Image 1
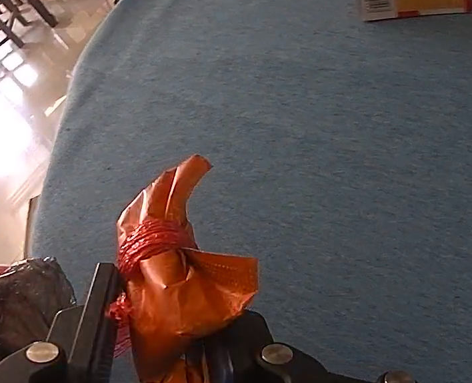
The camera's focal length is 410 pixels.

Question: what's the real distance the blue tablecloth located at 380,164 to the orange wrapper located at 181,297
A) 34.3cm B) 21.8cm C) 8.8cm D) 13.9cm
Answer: D

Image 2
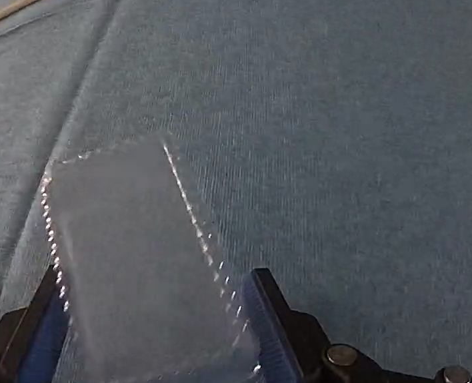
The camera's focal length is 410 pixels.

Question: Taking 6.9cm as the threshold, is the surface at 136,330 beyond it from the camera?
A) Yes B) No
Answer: A

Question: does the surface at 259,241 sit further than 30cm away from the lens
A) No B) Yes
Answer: A

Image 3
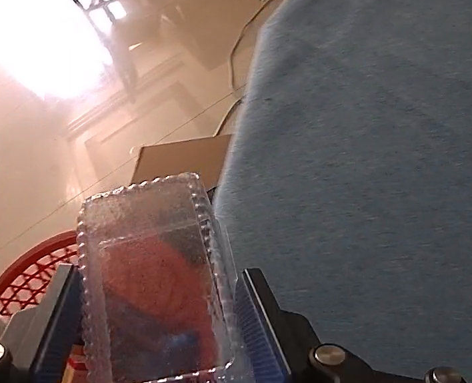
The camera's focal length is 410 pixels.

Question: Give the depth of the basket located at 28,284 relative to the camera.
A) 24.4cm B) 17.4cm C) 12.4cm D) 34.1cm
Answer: D

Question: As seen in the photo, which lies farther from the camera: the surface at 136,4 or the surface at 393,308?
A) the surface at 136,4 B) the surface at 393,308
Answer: A

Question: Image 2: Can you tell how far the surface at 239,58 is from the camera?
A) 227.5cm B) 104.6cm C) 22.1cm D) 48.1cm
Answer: C

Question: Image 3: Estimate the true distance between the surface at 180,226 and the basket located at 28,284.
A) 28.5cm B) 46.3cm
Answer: A

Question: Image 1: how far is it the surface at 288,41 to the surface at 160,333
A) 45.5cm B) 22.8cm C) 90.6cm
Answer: B

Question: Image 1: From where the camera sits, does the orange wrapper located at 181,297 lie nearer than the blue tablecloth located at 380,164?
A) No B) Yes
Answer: B

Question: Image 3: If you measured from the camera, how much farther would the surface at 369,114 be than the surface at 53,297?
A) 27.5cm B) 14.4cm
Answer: B

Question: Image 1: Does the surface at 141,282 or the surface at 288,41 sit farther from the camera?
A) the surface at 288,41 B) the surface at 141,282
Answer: A

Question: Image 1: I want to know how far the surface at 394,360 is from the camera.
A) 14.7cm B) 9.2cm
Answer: A

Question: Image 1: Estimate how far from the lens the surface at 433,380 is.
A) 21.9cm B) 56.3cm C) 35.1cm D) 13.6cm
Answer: D

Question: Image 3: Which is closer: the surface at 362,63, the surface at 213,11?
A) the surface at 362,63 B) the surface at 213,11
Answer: A

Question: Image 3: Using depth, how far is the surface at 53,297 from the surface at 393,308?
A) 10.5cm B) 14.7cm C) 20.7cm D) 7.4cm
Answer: B

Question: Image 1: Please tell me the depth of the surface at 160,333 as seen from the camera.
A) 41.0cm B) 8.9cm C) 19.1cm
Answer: B

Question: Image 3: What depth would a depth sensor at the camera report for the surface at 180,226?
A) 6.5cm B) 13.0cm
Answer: B

